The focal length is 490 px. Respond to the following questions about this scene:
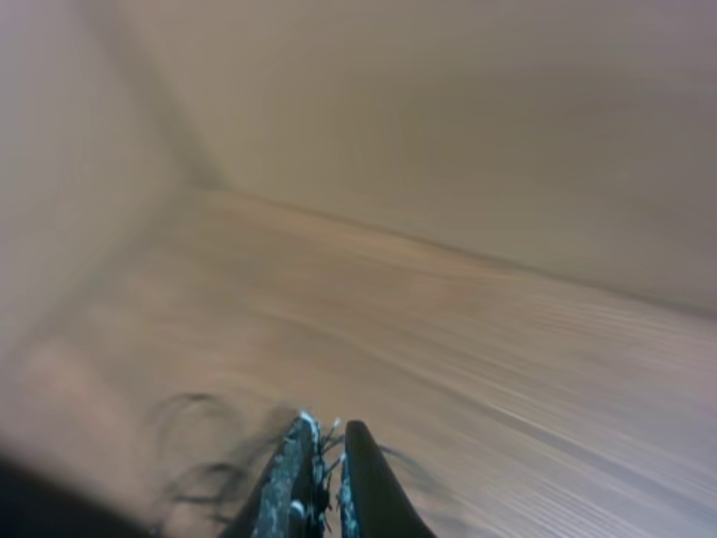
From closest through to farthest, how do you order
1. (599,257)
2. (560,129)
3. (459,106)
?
(560,129), (459,106), (599,257)

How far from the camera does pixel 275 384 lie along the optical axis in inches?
21.61

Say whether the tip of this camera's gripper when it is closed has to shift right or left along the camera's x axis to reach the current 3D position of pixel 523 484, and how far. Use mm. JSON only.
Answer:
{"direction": "right", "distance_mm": 138}

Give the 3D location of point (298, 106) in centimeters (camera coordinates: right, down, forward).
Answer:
(-7.3, -19.5, 57.9)

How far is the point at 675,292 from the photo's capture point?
0.446 m

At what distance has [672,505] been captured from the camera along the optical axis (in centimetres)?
35.8

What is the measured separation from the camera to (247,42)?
1.805 ft

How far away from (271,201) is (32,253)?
0.387m

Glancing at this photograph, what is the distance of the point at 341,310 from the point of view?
1.942 ft

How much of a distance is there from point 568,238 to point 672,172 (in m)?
0.121

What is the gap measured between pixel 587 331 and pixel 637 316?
0.151 feet

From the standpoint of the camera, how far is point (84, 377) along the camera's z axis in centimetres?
66.8

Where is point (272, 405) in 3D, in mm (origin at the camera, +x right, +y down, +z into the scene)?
(-95, 151, 531)

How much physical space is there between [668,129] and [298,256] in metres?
0.465

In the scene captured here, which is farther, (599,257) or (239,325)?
(239,325)

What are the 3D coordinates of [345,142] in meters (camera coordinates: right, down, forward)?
(-0.016, -0.150, 0.575)

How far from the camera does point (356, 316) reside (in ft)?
1.900

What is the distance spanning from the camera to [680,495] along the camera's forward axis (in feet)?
1.184

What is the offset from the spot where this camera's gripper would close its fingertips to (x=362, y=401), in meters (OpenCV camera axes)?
(0.007, 0.101, 0.404)

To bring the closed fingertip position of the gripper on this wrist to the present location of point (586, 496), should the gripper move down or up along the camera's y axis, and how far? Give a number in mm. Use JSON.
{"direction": "down", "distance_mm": 141}

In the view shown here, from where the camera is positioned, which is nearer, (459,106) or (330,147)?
(459,106)

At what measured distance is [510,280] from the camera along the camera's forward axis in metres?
0.541

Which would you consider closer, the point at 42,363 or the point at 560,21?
the point at 560,21

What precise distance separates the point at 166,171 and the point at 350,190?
16.85 inches

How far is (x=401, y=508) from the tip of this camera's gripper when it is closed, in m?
0.035

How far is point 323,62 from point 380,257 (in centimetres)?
24.9

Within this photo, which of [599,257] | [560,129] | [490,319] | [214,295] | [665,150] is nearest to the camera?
[665,150]
